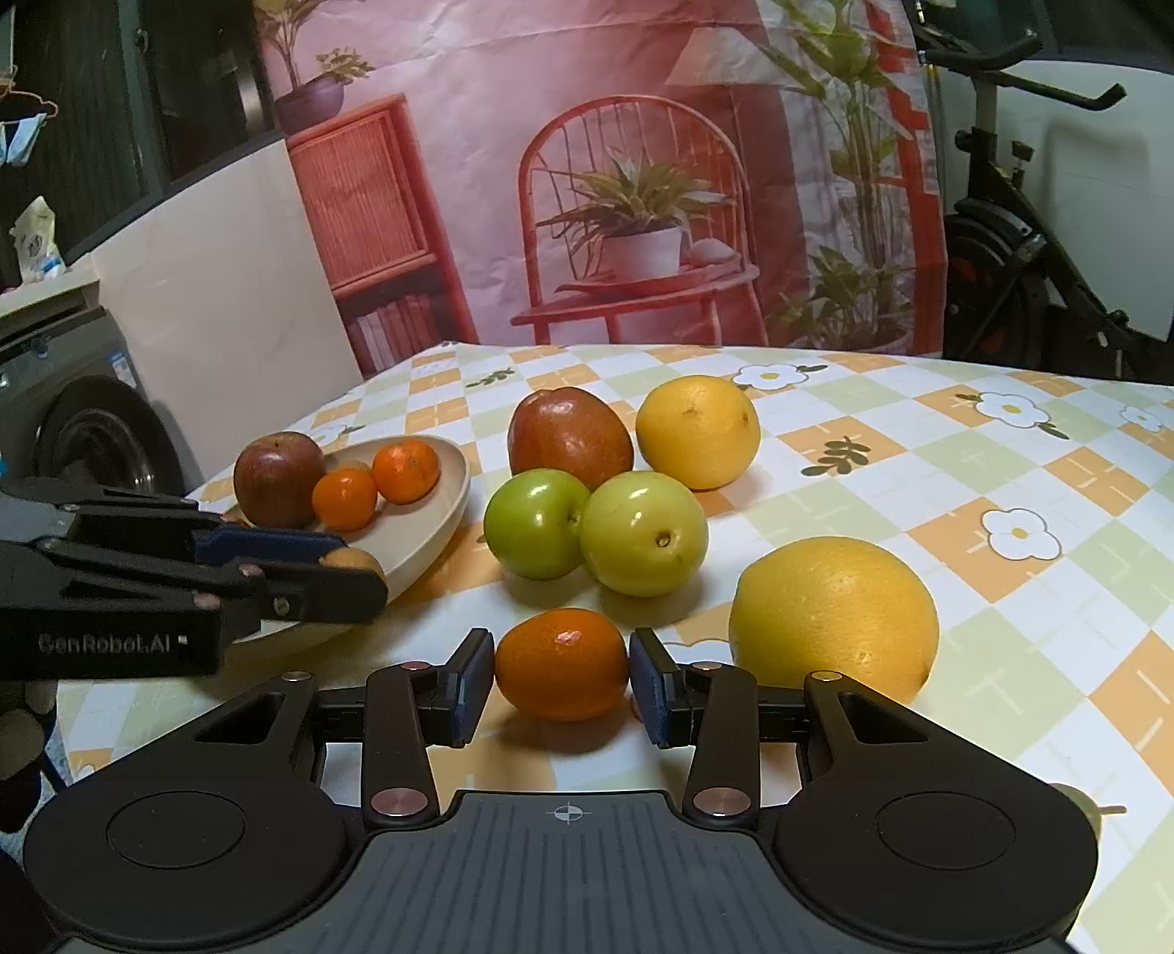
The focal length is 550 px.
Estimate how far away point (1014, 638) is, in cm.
14.0
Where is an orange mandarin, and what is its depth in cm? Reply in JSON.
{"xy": [562, 663], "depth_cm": 14.0}
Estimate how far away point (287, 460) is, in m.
0.300
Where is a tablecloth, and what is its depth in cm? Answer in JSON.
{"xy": [1028, 470], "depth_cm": 20.9}
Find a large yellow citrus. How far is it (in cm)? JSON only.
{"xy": [835, 618], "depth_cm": 11.8}
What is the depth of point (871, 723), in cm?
7.4
